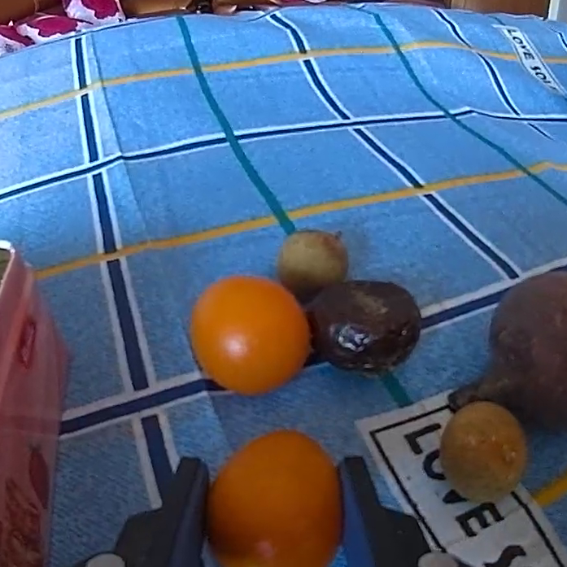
**Question:** Would the claim 'the mandarin at (276, 497) sits to the left of the dark wrinkled fruit at (366, 324) from the camera's view' be accurate?
**Answer:** yes

**Question:** If a person has spotted the dark wrinkled fruit at (366, 324), is looking leftward in the picture the right advice for finding the mandarin at (276, 497)?
**Answer:** yes

